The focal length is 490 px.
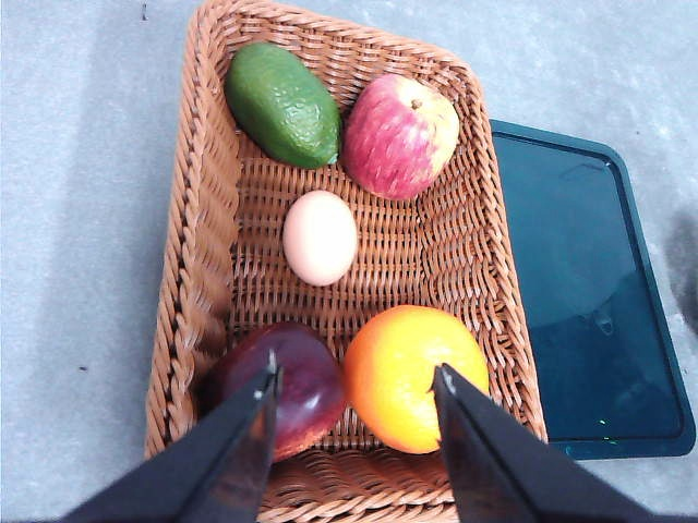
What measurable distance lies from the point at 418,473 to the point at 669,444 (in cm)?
22.7

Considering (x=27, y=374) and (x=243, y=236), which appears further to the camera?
(x=243, y=236)

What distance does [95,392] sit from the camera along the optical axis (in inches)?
10.09

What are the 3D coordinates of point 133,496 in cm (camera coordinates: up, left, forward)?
(-3.5, 3.4, 7.3)

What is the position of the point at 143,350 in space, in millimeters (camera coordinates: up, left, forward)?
(-49, 120, 271)

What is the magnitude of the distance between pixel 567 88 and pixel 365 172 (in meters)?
0.294

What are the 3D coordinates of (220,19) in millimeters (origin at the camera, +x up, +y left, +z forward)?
(144, 85, 297)

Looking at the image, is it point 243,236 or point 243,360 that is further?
point 243,236

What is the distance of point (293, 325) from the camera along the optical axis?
24.2 cm

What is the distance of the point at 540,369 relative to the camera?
1.160ft

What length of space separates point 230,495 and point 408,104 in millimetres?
256

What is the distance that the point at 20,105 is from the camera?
298mm

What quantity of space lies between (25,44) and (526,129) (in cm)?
37.9

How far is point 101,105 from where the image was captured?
31.6 centimetres

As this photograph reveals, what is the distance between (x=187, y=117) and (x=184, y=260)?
0.082m

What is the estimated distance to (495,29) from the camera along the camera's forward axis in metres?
0.489

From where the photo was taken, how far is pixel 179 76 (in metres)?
0.343

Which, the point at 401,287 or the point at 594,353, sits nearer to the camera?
the point at 401,287

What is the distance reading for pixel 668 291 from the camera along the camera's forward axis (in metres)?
0.433

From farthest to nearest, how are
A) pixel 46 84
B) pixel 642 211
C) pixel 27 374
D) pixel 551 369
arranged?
pixel 642 211
pixel 551 369
pixel 46 84
pixel 27 374

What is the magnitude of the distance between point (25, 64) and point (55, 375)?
197 mm

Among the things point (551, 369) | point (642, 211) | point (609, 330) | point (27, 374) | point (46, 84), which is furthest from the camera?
point (642, 211)

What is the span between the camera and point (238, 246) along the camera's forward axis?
29.9 centimetres
